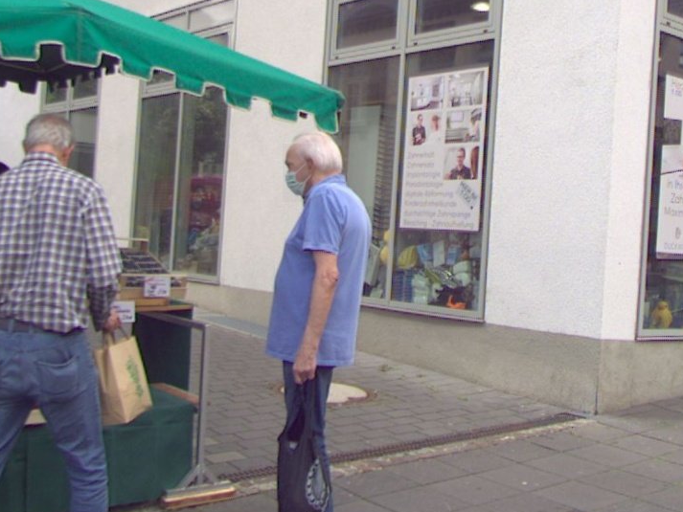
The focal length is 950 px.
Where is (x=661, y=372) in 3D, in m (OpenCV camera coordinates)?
(2.49, 0.87, 7.33)

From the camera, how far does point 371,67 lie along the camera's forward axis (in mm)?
10012

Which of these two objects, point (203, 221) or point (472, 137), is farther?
point (203, 221)

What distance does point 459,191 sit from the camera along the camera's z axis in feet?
26.9

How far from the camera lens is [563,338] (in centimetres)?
718

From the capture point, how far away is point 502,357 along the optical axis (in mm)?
7679

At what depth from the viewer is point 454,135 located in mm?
8213

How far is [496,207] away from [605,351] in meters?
1.53

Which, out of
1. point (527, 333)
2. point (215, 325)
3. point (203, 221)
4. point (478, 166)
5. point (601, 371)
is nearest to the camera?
point (215, 325)

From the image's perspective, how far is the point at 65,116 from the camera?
3693 millimetres

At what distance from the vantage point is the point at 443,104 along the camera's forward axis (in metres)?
8.37

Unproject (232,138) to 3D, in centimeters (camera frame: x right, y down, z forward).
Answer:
(-126, -133, 1113)

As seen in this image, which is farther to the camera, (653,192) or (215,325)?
(653,192)

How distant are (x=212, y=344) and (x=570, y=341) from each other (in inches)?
133

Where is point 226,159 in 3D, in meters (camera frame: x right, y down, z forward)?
(-1.32, -1.09, 11.05)

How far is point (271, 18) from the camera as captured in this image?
34.6 feet

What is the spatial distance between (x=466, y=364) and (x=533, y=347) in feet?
2.56

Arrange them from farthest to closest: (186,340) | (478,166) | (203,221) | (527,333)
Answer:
(203,221) > (478,166) > (527,333) > (186,340)

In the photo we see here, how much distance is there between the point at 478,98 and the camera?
316 inches

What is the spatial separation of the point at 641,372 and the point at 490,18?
3060 mm

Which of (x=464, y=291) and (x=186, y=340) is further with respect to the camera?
(x=464, y=291)

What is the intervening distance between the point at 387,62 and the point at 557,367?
4238 millimetres

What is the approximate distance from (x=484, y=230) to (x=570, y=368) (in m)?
1.38
